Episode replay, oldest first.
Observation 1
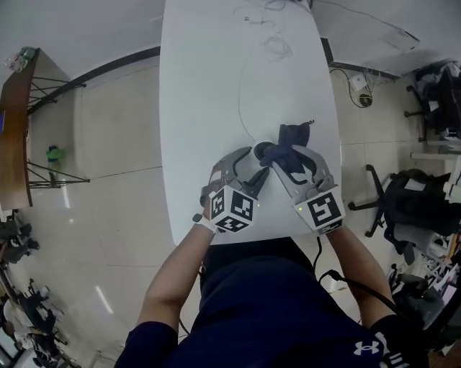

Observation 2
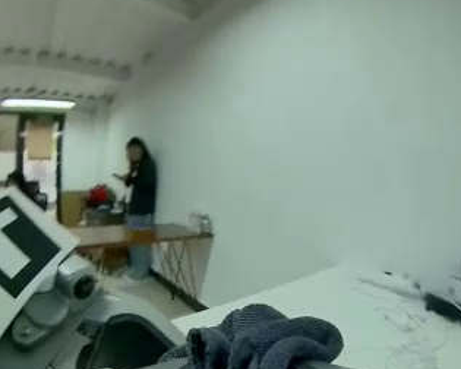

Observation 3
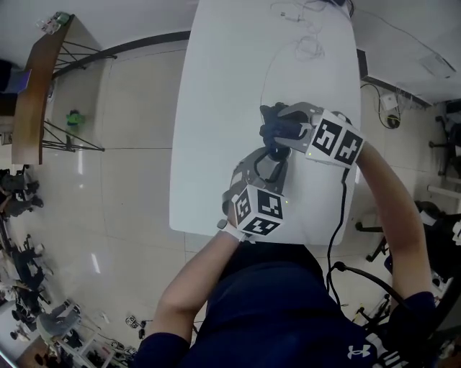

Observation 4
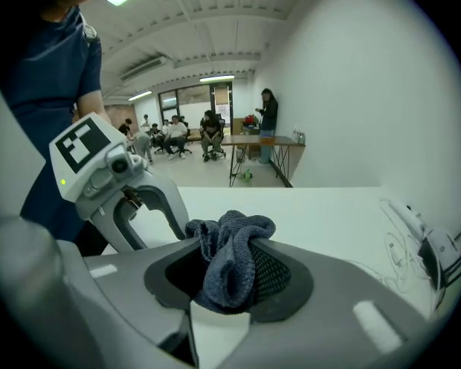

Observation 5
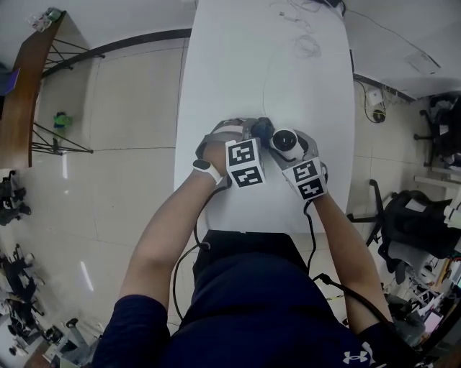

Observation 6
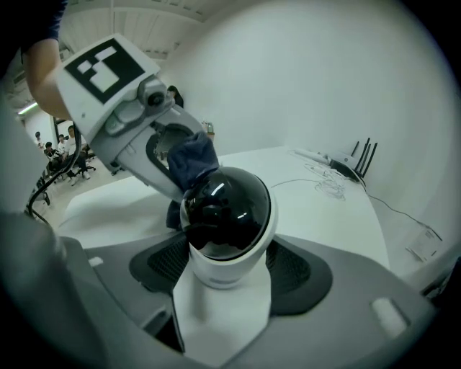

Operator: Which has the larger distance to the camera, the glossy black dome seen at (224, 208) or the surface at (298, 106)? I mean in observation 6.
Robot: the surface at (298, 106)
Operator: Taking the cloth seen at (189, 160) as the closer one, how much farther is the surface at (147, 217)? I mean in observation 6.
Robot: 0.05 metres
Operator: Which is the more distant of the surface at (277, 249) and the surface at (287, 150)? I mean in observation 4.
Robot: the surface at (287, 150)
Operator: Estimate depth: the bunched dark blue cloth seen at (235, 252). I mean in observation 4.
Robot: 0.09 metres
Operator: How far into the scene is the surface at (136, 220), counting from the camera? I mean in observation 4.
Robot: 0.29 metres
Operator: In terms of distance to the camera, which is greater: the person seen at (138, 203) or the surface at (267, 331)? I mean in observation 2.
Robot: the person seen at (138, 203)
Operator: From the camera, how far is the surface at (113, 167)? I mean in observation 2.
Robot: 3.57 metres
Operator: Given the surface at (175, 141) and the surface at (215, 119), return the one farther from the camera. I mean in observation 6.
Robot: the surface at (215, 119)
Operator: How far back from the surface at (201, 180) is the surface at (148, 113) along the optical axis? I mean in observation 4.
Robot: 1.79 metres
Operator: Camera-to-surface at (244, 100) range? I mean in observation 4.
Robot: 3.69 metres
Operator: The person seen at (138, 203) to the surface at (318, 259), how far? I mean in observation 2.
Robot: 1.82 metres
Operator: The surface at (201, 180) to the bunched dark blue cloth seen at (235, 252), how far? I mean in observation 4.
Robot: 2.06 metres
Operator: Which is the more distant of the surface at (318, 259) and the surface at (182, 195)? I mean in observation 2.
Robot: the surface at (182, 195)
